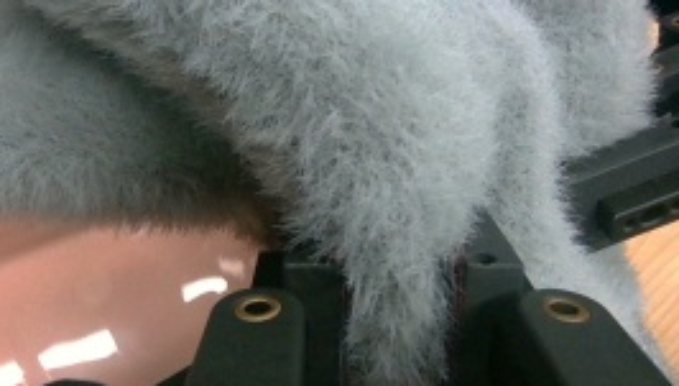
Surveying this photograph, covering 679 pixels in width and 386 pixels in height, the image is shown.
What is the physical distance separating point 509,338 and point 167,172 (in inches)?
2.33

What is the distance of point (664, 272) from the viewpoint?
14.57 inches

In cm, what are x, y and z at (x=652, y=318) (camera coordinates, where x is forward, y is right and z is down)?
(34.3, 19.3, 7.7)

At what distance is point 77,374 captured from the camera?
22.7 centimetres

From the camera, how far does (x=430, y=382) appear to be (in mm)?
82

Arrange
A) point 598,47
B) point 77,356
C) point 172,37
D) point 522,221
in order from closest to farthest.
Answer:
point 172,37 → point 522,221 → point 598,47 → point 77,356

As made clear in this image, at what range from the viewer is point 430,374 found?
0.082 m

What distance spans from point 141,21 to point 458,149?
0.049 meters

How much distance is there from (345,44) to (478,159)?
0.090 feet

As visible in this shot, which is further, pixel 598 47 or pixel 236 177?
pixel 598 47

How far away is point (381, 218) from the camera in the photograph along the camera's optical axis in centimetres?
7.9

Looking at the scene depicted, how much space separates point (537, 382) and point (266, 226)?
0.050 meters

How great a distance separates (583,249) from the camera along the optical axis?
11.9 cm

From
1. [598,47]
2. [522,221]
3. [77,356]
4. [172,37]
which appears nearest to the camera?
[172,37]

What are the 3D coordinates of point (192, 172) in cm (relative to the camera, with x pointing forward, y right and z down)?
(9.3, -2.5, -0.3)

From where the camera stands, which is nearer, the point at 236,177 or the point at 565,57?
the point at 236,177

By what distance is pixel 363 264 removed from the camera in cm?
7.9

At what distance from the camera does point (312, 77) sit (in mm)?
77

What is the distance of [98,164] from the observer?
3.54 inches

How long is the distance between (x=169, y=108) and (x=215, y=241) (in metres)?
0.199

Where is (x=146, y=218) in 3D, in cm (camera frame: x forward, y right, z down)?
(9.4, -3.3, 0.4)

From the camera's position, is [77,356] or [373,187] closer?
[373,187]

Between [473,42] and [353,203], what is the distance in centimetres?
3.5
